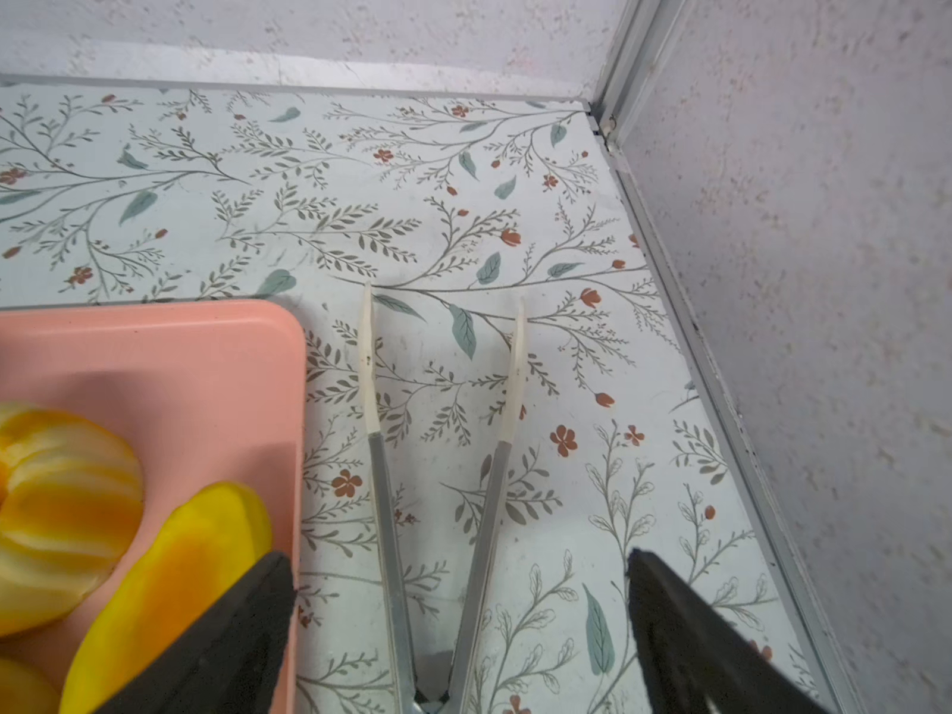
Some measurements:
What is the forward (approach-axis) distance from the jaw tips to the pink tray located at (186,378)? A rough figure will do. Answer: 5 in
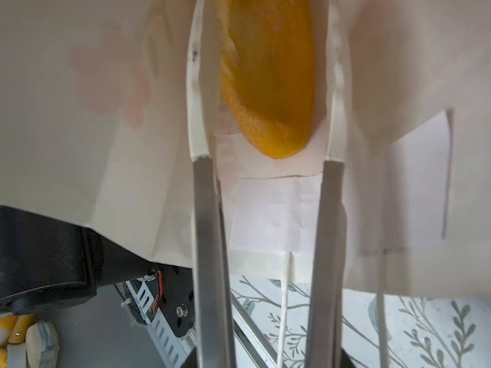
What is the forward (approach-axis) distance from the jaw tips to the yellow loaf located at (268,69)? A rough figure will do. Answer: 4 in
